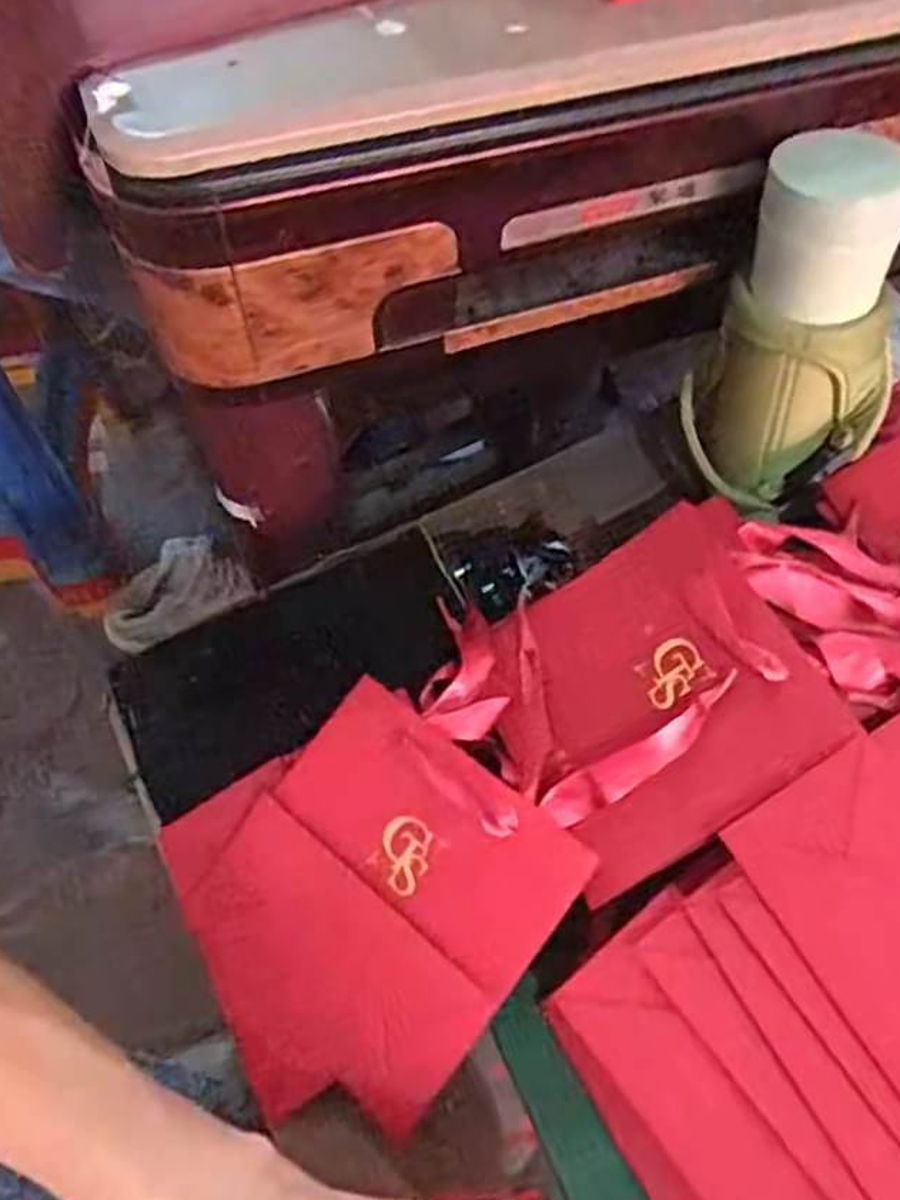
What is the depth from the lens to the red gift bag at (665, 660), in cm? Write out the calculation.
Edges: (516, 786), (783, 621)
Physical size parallel to the image plane ≈ 14.5 cm
Size in the image = √((783 − 516)² + (786 − 621)²) = 314 px
Focal length ≈ 920 px
Depth = focal length × physical size / size in the image = 920 × 14.5 / 314 = 42.5 cm
